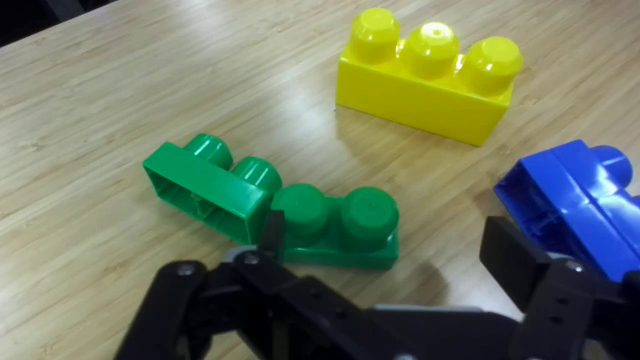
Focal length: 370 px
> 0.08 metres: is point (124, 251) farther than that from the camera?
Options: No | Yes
Yes
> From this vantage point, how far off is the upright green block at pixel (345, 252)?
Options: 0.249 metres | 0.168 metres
0.168 metres
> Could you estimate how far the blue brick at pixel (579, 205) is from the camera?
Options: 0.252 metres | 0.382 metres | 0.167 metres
0.167 metres
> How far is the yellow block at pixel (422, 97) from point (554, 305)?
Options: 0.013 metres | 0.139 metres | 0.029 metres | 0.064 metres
0.139 metres
